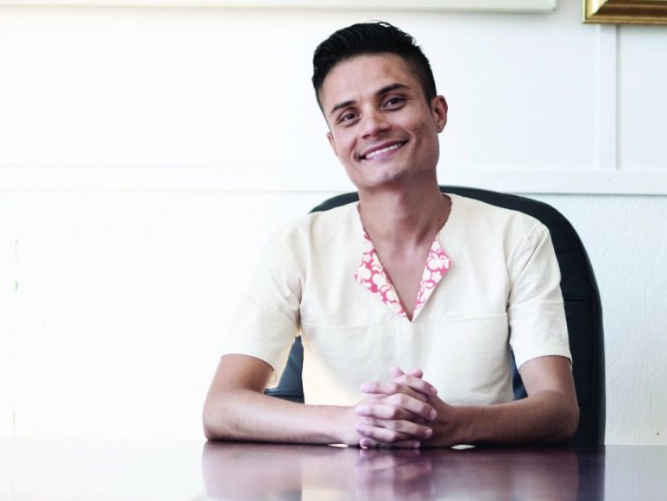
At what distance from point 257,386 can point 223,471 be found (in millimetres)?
693

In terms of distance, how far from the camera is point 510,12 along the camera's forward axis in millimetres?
2453

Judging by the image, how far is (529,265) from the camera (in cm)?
189

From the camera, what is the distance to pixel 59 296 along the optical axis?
246cm

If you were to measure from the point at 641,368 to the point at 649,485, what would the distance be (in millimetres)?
1425

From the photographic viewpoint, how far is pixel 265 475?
109cm

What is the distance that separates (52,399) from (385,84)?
0.96m

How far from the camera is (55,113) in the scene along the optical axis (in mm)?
2475

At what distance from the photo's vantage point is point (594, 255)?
244cm

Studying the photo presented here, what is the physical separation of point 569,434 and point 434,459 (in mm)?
454

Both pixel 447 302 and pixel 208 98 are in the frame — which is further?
pixel 208 98

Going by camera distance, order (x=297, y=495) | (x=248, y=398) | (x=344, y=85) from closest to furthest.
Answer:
(x=297, y=495) → (x=248, y=398) → (x=344, y=85)

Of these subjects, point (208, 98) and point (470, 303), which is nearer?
point (470, 303)

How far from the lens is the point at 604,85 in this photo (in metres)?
2.45

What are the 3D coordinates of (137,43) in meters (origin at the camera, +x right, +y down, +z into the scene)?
(-0.39, -0.41, 2.48)

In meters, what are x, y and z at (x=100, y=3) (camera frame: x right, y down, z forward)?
(-0.46, -0.48, 2.46)

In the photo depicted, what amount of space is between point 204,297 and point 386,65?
0.66 metres

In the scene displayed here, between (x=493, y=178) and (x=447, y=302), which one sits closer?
(x=447, y=302)

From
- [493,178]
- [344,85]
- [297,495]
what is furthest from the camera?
[493,178]

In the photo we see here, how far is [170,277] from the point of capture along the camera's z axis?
2450 millimetres

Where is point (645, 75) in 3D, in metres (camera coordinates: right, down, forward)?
(0.62, -0.35, 2.46)

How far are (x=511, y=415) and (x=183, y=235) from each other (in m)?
1.03

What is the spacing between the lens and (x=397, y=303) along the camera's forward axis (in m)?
1.89
